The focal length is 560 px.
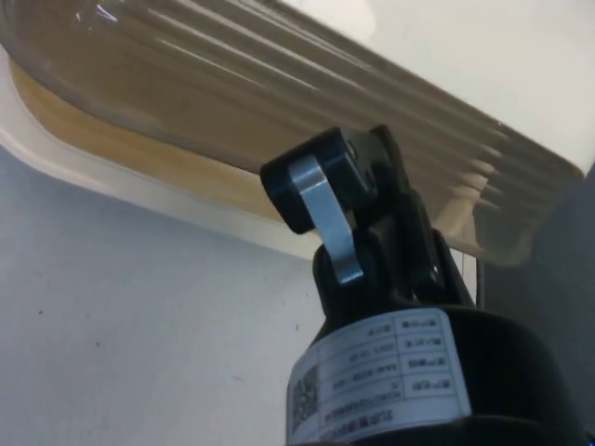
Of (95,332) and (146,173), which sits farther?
(95,332)

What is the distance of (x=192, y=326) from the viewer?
54.4cm

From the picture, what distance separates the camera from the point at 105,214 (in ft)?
1.571

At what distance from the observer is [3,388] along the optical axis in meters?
0.498

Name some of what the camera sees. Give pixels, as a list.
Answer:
- ribbed lid (280, 102)

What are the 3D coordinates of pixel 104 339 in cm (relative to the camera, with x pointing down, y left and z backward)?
(9.7, 17.7, -51.6)

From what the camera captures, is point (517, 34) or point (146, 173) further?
point (146, 173)

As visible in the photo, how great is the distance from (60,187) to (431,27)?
336 mm

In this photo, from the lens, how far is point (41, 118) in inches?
12.44

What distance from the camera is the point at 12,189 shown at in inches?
17.59

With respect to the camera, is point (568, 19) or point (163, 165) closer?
point (568, 19)

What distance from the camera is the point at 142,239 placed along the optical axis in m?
0.497

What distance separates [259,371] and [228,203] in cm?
27.7

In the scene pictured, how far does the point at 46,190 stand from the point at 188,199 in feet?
0.555

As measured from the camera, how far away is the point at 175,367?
552 mm

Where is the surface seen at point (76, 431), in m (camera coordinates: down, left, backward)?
(0.187, 0.210, -0.538)

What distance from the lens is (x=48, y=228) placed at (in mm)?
466

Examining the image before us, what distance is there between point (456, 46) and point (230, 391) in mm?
441
